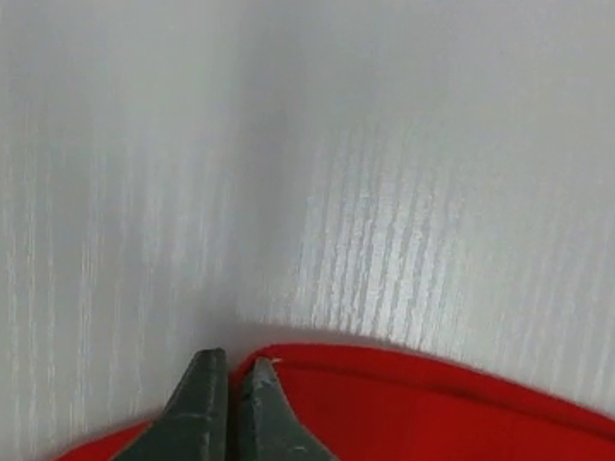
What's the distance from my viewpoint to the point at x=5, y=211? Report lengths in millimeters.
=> It's 131 millimeters away.
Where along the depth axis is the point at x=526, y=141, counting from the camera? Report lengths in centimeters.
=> Somewhere near 15.3 centimeters.
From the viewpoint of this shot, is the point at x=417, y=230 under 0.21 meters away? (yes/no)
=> Yes.
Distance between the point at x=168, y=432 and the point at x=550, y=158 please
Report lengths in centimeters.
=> The distance is about 9.7 centimeters.
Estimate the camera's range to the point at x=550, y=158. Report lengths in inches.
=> I'd say 6.1 inches.
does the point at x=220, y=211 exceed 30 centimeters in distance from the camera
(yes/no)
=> No.
